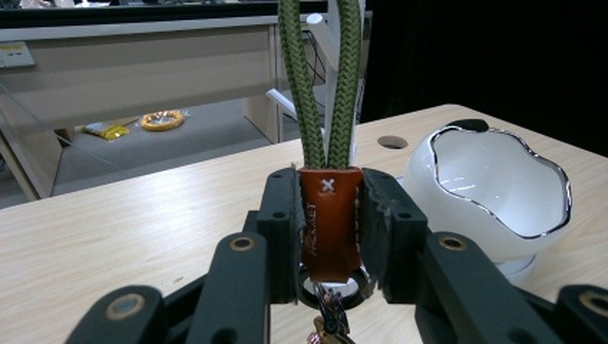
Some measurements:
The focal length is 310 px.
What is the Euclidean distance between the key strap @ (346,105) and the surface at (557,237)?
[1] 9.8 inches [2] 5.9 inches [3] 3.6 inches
[1]
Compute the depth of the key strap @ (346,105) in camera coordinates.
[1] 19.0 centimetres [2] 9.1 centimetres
[2]
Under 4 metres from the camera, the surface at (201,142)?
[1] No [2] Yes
[2]
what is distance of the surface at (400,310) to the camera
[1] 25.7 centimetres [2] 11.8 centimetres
[1]
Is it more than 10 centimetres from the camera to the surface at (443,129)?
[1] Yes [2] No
[1]
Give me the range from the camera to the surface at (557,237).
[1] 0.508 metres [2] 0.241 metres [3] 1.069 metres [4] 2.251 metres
[2]
